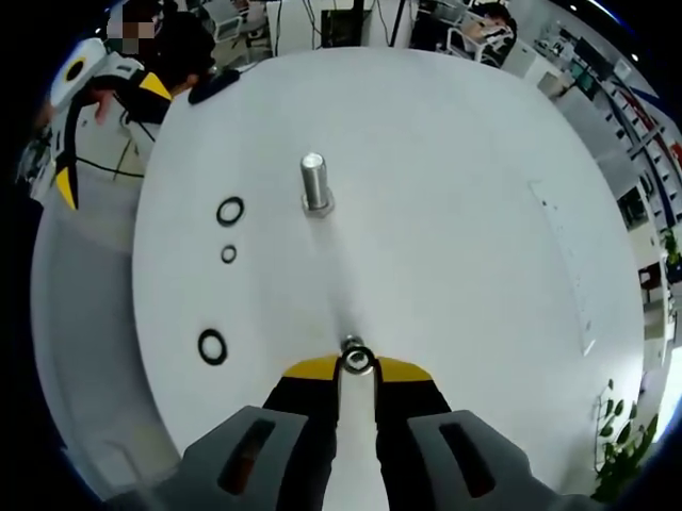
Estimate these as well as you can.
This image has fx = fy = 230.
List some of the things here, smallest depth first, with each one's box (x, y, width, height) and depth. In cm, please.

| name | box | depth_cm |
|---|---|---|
| silver metal bolt | [341, 335, 34, 40] | 13.0 |
| silver metal bolt | [301, 152, 33, 66] | 19.3 |

